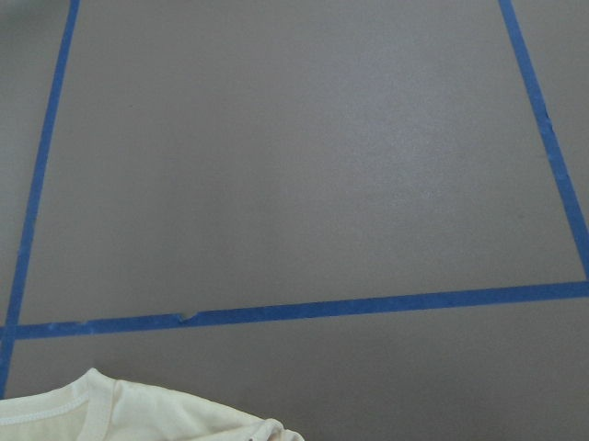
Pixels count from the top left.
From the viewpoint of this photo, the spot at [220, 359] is 11 inches away.
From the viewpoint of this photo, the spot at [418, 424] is 10 inches away.
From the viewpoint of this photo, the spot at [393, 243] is 11 inches away.
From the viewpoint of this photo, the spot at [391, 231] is 12 inches away.
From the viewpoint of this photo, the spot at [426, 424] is 10 inches away.
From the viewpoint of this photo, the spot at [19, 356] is 12 inches away.
